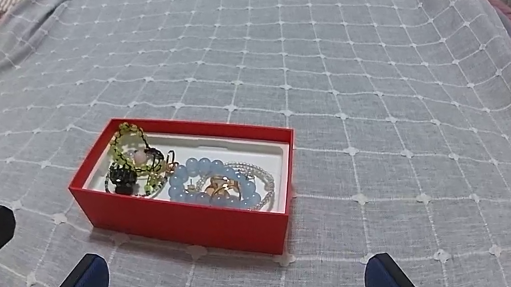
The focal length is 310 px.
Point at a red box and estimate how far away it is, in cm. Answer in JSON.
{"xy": [258, 231], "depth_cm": 22.2}
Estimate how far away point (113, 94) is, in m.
0.447
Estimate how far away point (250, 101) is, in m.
0.415
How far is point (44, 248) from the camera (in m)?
0.242
